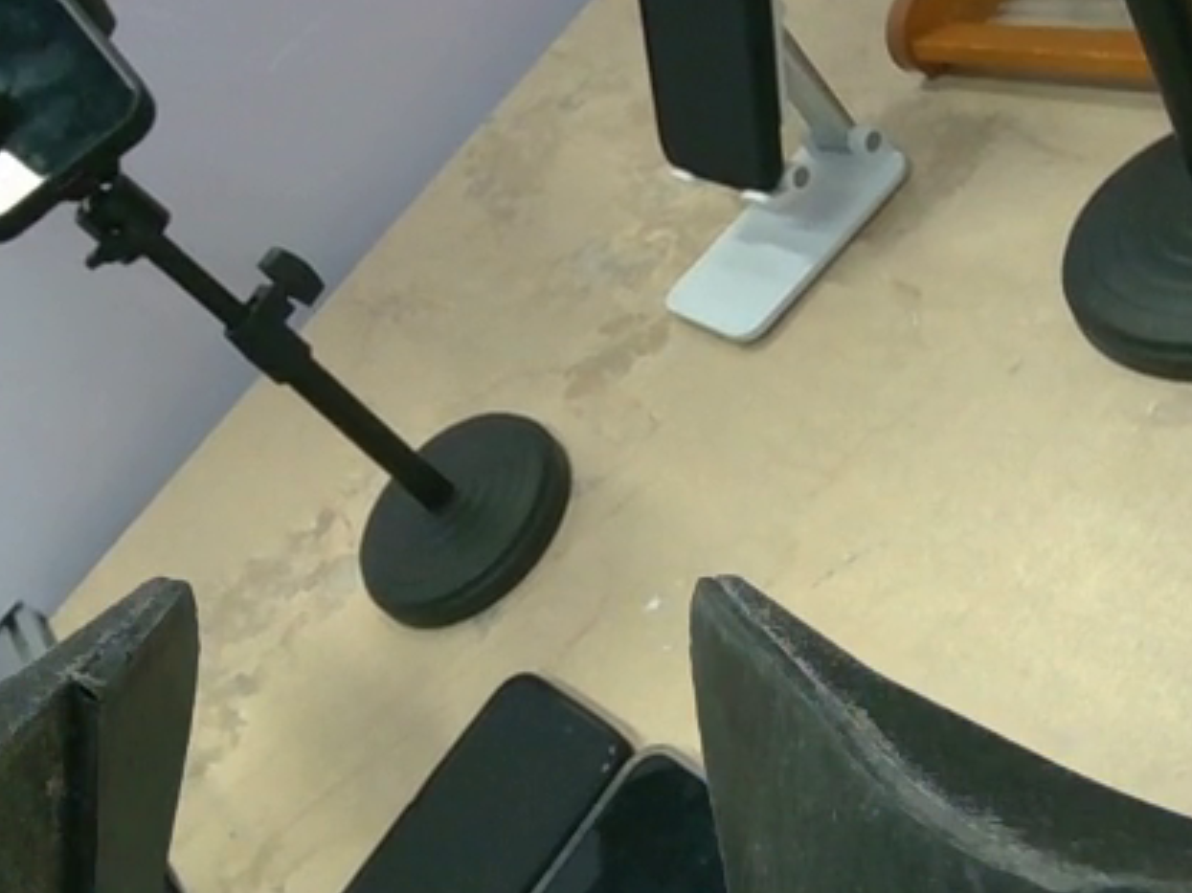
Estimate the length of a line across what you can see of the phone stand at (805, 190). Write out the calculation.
Physical size ≈ 11.0 cm
Endpoints: (742, 341), (843, 103)
Size in pixels = √((843 − 742)² + (341 − 103)²) = 259 px
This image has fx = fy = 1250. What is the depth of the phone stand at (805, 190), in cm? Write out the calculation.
Depth = focal length × physical size ÷ size in pixels = 1250 × 11.0 ÷ 259 = 53.1 cm
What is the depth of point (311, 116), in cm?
81.1
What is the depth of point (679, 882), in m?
0.393
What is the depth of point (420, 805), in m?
0.482
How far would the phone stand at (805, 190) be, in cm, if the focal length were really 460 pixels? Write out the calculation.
Depth = focal length × physical size ÷ size in pixels = 460 × 11.0 ÷ 259 = 19.5 cm
